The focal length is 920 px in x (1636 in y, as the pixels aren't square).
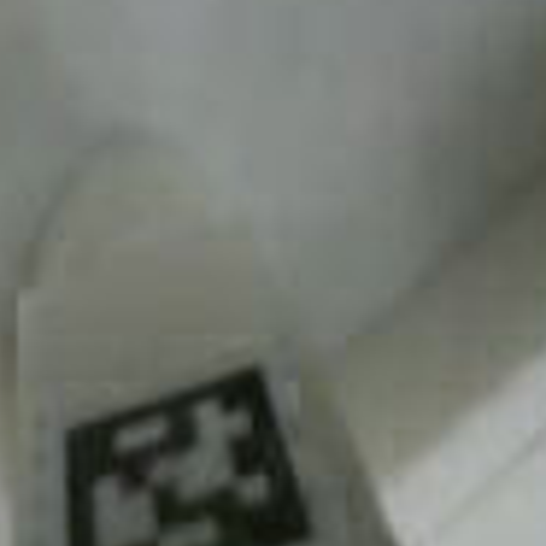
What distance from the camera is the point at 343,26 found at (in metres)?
0.141

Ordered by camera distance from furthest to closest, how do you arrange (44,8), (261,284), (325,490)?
(44,8)
(261,284)
(325,490)

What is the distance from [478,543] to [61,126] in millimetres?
67

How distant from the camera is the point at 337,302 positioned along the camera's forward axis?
14.9 centimetres

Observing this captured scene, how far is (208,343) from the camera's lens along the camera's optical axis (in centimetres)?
9.8

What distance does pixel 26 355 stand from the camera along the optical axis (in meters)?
0.103

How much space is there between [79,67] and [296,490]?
66mm

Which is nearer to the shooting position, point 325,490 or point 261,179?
point 325,490

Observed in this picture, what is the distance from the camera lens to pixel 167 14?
0.134 m

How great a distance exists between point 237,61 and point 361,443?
3.6cm

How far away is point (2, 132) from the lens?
13.2 centimetres

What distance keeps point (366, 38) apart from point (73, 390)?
0.212ft

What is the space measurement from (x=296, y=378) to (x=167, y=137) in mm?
52

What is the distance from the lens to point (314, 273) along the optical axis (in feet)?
0.484

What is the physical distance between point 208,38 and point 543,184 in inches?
2.19

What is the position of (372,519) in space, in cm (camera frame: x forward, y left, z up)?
(7.8, -0.8, -1.1)

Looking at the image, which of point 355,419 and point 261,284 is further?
point 355,419

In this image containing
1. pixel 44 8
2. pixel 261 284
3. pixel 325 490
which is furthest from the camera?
pixel 44 8

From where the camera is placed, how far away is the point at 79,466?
87 millimetres

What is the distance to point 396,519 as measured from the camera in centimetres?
12.9

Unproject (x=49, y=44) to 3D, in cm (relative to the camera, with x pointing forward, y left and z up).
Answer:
(13.1, 3.2, 1.9)

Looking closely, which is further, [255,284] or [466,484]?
[466,484]

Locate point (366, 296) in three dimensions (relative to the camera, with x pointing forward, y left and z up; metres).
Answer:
(0.150, -0.015, -0.002)
